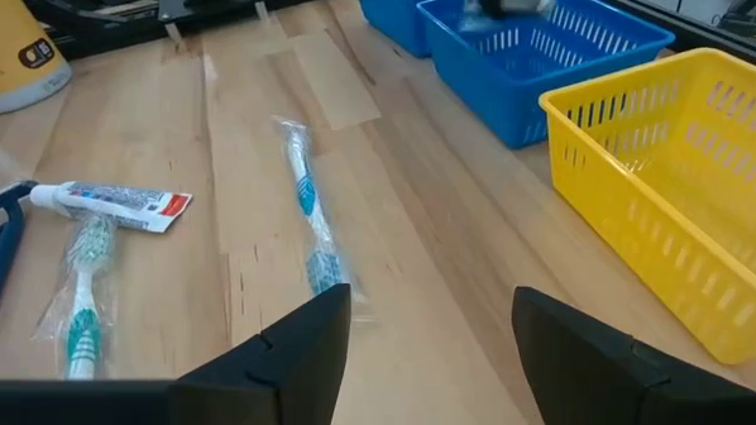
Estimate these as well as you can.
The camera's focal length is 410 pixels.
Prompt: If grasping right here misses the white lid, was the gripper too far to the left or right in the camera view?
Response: right

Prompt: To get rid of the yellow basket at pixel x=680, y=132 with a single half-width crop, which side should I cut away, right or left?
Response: right

